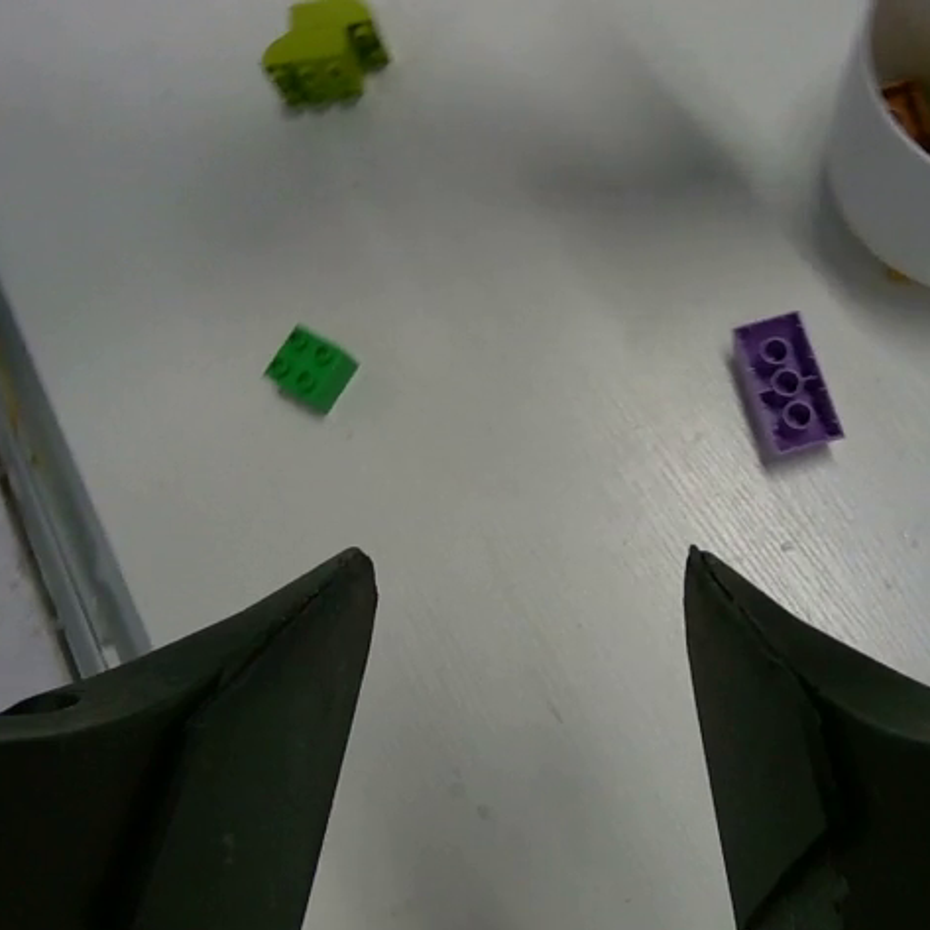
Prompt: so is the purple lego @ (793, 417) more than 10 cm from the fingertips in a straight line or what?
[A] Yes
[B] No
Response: [A] Yes

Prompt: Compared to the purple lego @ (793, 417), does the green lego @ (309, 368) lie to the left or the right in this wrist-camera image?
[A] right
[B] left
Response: [B] left

